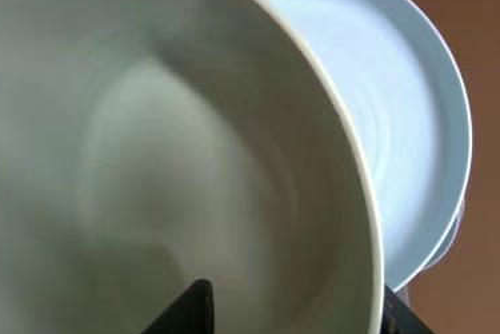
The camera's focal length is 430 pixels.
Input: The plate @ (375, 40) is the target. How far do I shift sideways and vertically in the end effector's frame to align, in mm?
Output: right: 44 / up: 26
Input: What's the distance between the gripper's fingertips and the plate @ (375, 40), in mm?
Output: 158
